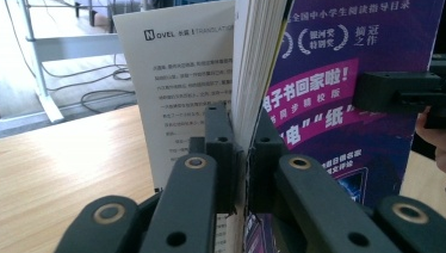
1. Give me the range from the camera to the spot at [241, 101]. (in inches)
Approximately 3.3 inches.
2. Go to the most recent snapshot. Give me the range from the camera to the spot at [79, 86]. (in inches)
That's 72.4 inches.
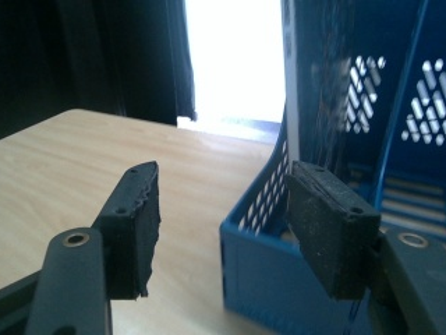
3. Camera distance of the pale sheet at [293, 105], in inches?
The camera is 7.2 inches from the pale sheet at [293, 105].
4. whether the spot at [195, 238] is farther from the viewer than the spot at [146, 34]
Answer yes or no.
No
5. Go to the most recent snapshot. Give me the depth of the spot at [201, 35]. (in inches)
About 71.2 inches from the camera.
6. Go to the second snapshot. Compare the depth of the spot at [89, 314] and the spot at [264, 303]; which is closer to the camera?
The spot at [89, 314] is nearer.
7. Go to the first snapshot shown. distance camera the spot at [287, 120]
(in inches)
Looks like 6.1 inches.
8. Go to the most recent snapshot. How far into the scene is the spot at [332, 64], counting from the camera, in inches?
Close to 9.9 inches.
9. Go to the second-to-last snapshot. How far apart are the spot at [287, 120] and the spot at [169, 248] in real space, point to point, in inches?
I'd say 4.7 inches.
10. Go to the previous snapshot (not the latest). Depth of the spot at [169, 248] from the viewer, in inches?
Estimated at 1.9 inches.
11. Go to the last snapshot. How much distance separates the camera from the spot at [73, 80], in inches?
I'd say 55.5 inches.
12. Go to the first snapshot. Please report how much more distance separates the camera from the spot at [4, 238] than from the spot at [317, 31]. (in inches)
Approximately 3.8 inches.
